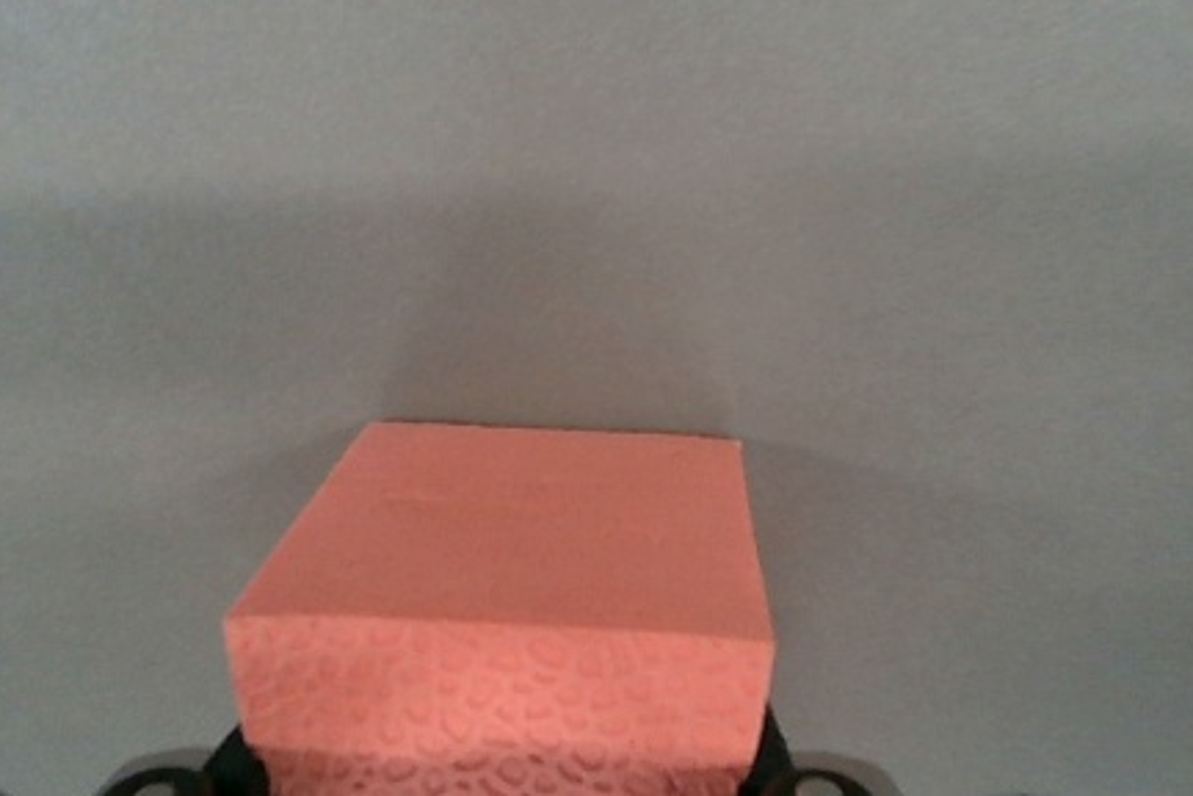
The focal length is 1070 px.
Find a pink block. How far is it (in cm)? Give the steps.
Pixel: (503, 648)
Opposite edges: (238, 702), (763, 702)
Apparent size = 763 - 238 = 525 px
True size ≈ 5.9 cm
Depth = focal length × true size / apparent size = 1070 × 5.9 / 525 = 12.0 cm
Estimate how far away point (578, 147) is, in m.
0.161
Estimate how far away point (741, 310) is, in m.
0.165
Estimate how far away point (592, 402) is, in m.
0.170
